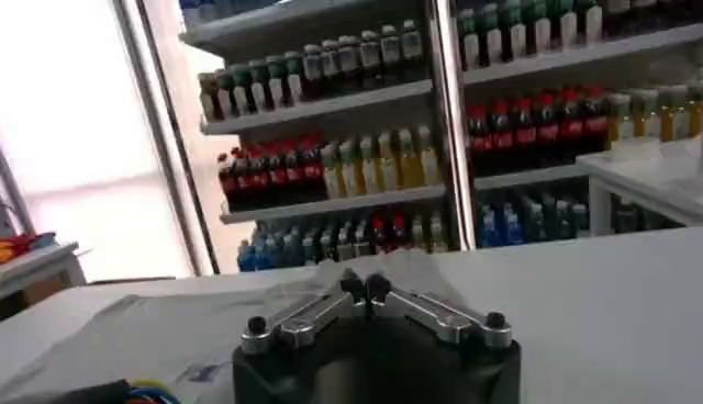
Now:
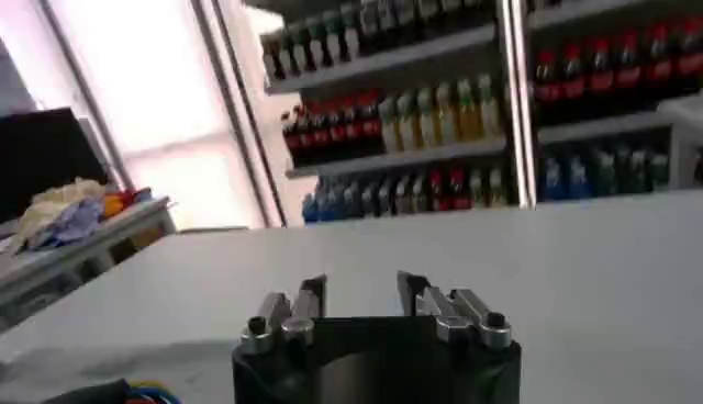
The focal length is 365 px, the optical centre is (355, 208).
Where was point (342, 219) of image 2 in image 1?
[280, 266]
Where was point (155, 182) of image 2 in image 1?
[63, 226]
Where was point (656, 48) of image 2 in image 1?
[569, 109]
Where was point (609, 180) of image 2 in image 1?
[538, 227]
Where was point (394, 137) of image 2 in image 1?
[337, 182]
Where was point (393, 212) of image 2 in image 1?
[335, 258]
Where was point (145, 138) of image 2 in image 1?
[56, 177]
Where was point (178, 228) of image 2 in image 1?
[88, 280]
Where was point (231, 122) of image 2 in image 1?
[161, 163]
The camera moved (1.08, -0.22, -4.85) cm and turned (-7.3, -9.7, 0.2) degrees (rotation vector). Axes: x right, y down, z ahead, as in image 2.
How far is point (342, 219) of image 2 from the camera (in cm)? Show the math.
In image 1: (280, 266)
Lens distortion: small
With the camera's turn undone = (280, 266) rotated by (7.3, 9.7, -0.2) degrees = (344, 218)
Parallax in x = 344 - 342 = 2 px, too small to triangulate
Depth ≈ 155.9 cm
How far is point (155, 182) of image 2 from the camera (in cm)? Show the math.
In image 1: (63, 226)
Lens distortion: small
With the camera's turn undone = (63, 226) rotated by (7.3, 9.7, -0.2) degrees = (153, 181)
Parallax in x = 153 - 155 = -2 px, too small to triangulate
Depth ≈ 277.1 cm
